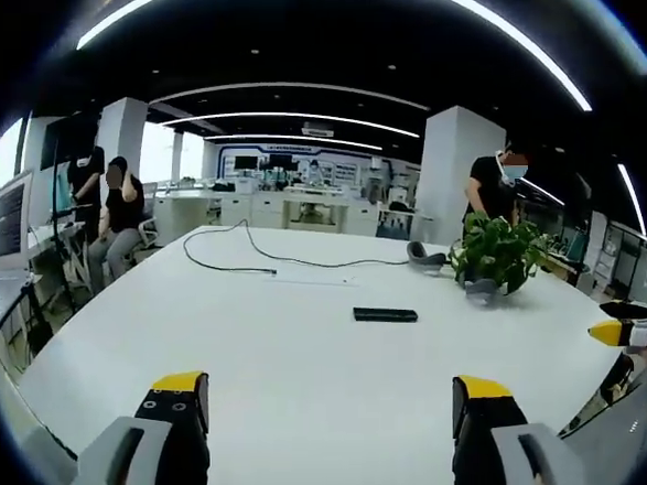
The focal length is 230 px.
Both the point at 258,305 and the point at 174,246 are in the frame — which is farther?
the point at 174,246

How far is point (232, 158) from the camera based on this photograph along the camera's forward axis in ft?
15.65

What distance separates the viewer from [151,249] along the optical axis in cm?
228.2

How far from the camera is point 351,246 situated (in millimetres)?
1012

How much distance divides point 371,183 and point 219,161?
355.0 cm

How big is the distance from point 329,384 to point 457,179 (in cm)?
306.6

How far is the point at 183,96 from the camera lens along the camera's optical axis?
3.04m

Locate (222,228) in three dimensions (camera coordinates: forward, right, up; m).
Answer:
(1.110, -0.518, 0.077)

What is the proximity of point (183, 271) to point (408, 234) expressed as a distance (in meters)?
3.15

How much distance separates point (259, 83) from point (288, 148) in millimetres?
2013

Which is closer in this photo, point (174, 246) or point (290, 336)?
point (290, 336)

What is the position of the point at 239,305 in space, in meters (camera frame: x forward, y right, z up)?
(0.476, -0.186, -0.137)

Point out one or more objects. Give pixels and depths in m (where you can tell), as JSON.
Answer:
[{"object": "remote control", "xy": [385, 315], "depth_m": 0.480}, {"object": "black cable", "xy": [239, 269]}, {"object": "white table", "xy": [298, 374], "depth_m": 0.309}, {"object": "potted plant", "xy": [497, 254], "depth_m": 0.595}]

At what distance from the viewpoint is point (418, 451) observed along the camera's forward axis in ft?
0.58

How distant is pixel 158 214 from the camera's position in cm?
243.4

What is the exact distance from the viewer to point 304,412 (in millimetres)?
240

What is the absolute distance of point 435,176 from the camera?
9.820ft

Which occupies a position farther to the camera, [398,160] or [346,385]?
[398,160]
